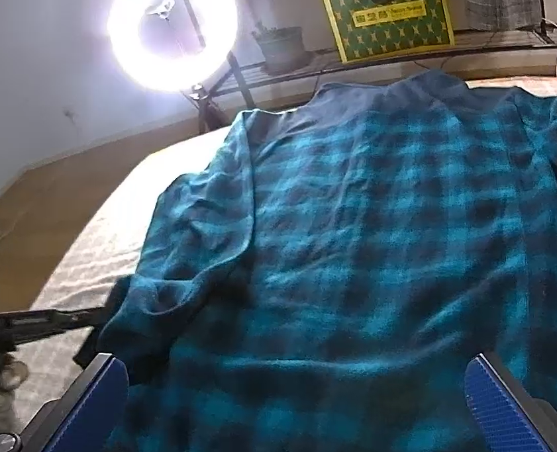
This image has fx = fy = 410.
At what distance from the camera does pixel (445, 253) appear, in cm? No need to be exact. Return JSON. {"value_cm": 35}
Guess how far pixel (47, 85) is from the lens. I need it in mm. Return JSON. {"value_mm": 2197}
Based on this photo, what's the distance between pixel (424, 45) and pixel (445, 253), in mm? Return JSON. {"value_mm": 915}
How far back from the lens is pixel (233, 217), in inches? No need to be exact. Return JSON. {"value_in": 20}
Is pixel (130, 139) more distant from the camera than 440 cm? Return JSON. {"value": false}
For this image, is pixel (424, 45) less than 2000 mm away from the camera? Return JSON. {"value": true}
